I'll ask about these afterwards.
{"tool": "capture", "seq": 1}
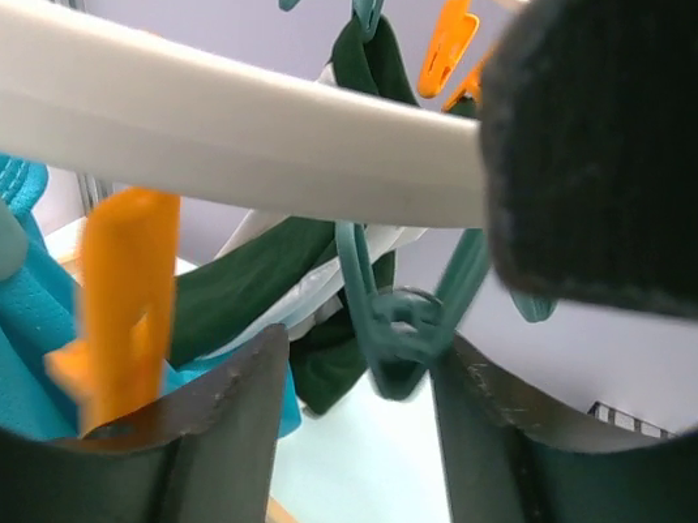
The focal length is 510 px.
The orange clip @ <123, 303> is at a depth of 3 inches.
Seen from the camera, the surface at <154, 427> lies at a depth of 3 inches.
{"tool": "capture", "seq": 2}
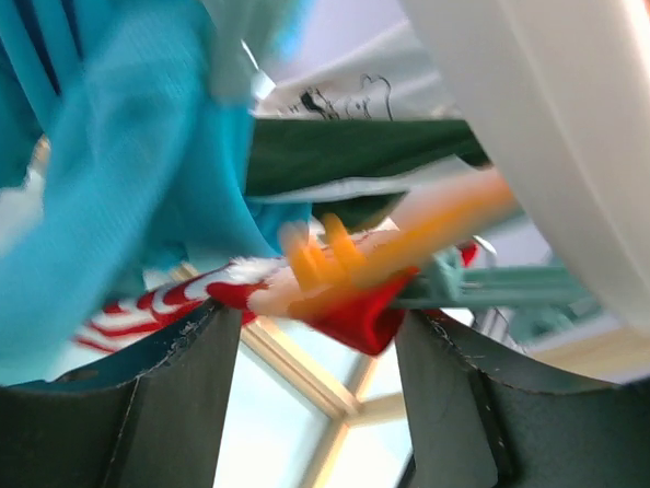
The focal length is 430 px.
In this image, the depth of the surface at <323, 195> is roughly 15 inches.
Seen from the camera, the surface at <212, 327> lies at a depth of 4 inches.
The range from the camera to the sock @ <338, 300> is 5 inches.
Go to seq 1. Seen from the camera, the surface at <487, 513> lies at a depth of 3 inches.
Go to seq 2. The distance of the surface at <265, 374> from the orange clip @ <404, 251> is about 15 inches.
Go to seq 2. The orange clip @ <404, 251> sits 4 inches from the camera.
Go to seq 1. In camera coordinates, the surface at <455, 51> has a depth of 12 inches.
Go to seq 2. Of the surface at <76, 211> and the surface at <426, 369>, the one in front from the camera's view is the surface at <426, 369>.
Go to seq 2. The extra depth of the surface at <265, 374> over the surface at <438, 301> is 13 inches.
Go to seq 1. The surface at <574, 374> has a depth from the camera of 22 inches.
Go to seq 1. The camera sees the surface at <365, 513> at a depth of 17 inches.
